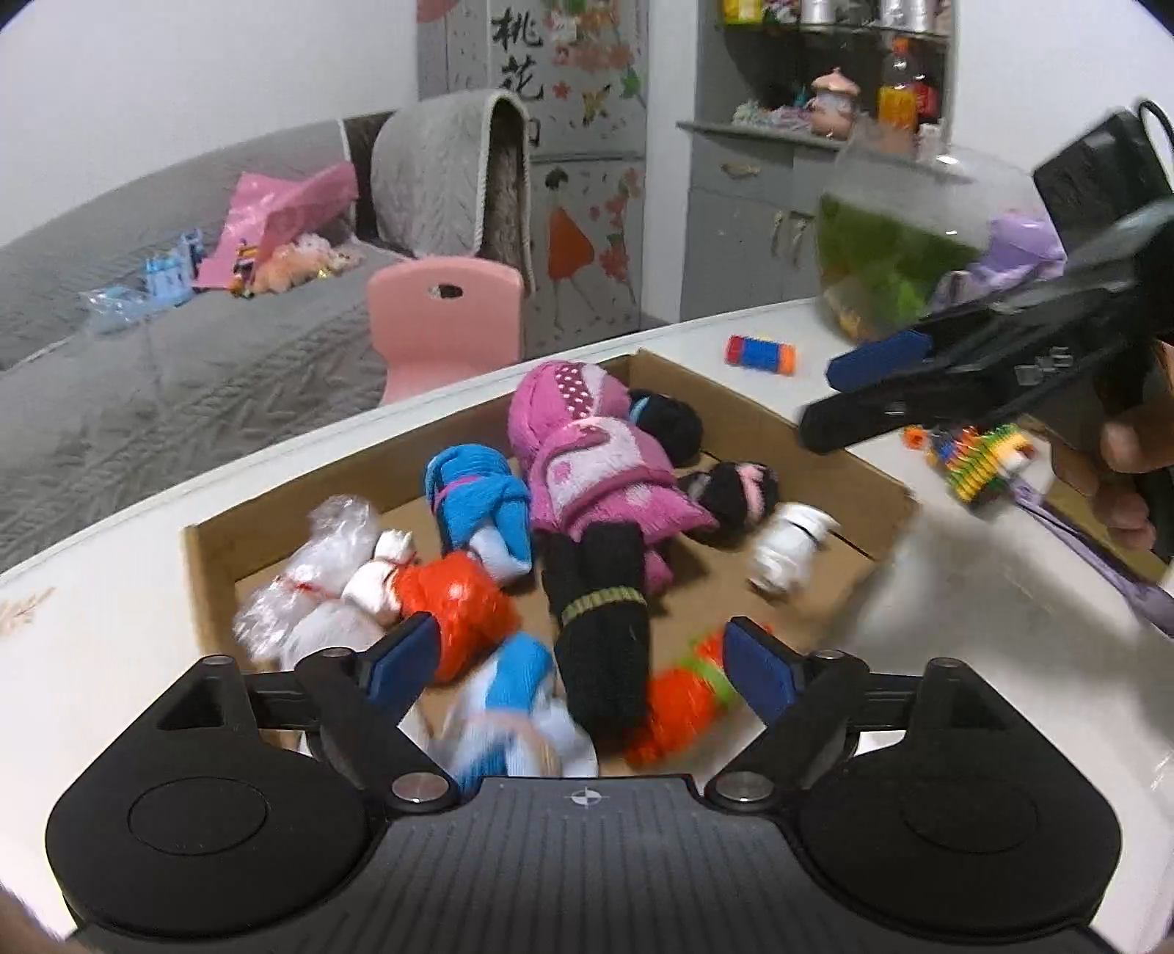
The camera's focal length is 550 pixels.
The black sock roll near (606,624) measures 0.036 m across.
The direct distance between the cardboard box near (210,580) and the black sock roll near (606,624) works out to 0.189 m.
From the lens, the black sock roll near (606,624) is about 0.194 m away.
